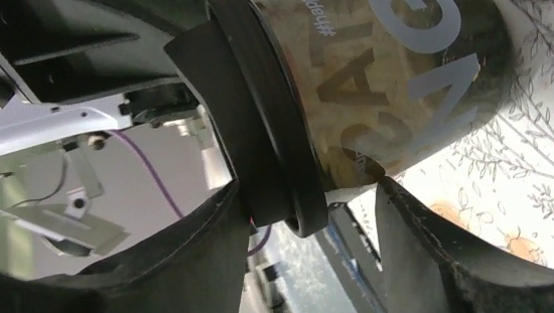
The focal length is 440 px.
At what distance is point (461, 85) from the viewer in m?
0.14

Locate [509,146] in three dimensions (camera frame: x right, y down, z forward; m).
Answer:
(0.097, -0.004, 0.173)

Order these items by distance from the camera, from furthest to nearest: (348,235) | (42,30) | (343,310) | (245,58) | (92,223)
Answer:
(92,223), (343,310), (348,235), (42,30), (245,58)

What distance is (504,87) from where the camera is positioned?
0.519ft

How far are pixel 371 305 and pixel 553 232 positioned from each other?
0.26m

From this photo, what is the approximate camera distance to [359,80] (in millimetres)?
128

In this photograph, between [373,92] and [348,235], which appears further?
[348,235]

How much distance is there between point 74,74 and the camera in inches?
7.57

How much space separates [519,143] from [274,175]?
10.7 cm

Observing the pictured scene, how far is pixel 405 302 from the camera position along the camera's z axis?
0.321ft

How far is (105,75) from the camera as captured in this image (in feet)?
0.63

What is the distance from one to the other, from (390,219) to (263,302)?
950mm

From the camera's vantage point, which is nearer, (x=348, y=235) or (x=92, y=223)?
(x=348, y=235)

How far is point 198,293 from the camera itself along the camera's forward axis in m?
0.09

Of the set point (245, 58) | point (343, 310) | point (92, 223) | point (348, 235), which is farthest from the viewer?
point (92, 223)

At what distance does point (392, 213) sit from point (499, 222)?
11.3 centimetres

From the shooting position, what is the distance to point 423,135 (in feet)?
0.47

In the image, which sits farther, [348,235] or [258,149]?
[348,235]

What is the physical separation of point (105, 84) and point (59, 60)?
21 mm

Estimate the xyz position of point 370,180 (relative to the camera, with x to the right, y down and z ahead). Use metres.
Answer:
(0.030, 0.008, 0.140)

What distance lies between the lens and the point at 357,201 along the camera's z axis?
0.35 metres

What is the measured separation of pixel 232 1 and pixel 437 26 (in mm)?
68

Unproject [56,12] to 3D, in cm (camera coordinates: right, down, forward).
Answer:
(-8.3, -5.5, 16.9)
